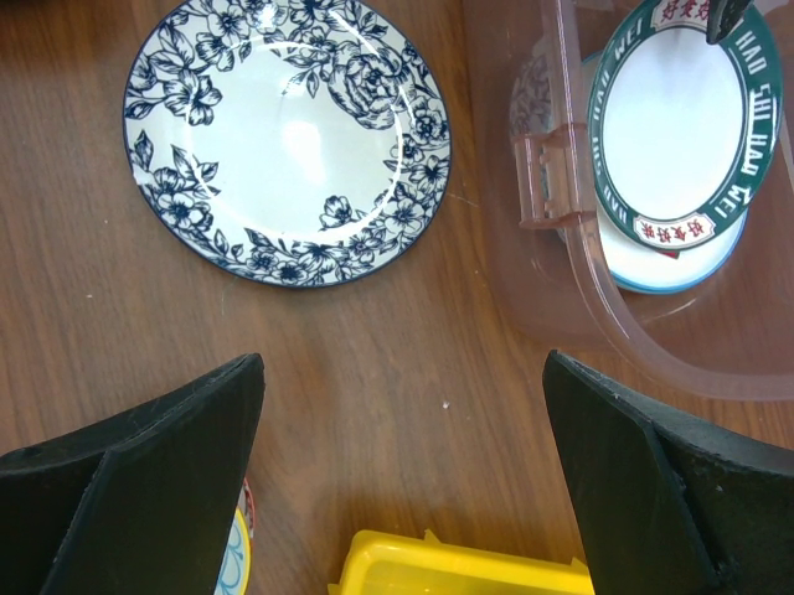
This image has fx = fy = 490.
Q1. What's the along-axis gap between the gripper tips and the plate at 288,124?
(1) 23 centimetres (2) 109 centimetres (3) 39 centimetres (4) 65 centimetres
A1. 1

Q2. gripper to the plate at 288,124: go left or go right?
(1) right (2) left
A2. 2

